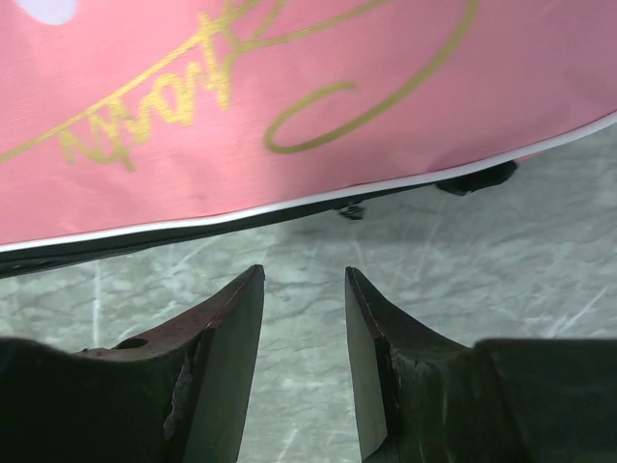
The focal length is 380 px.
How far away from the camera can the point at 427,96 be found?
109 millimetres

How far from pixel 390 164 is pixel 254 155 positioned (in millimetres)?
44

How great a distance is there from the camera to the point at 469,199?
0.16 m

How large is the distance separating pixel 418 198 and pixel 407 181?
3.3 centimetres

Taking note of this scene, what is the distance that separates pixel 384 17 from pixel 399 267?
0.362ft

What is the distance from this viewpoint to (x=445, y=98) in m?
0.11

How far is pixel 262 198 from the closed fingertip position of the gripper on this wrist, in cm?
3.6

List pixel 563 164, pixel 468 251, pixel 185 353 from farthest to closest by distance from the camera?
pixel 468 251 → pixel 563 164 → pixel 185 353

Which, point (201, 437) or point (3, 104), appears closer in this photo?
point (201, 437)

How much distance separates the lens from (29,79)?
109 millimetres

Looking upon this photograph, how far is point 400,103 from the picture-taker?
0.11 m

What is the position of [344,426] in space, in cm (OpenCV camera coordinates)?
(1.8, 12.5, 23.8)

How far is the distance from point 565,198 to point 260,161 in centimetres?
12.8

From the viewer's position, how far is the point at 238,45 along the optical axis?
0.331 ft

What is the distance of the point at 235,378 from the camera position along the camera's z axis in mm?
104

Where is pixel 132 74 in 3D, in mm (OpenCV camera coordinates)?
(-52, -44, 106)

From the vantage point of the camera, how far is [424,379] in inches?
1.73

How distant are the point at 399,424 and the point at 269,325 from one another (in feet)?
0.47

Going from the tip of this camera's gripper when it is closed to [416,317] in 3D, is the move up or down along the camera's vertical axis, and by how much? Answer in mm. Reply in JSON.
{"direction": "down", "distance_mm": 26}

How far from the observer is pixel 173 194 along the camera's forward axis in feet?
0.44

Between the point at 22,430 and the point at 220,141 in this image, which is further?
the point at 220,141

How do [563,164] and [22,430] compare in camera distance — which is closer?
[22,430]

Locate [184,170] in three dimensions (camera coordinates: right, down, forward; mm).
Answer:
(-44, -20, 125)

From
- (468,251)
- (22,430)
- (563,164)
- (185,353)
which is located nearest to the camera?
(22,430)

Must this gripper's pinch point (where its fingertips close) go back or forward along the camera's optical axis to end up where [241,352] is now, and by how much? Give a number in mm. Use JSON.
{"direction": "back", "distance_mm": 39}

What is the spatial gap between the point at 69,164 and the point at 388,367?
0.400ft

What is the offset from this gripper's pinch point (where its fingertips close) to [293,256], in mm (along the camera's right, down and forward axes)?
(-5, -6, 27)
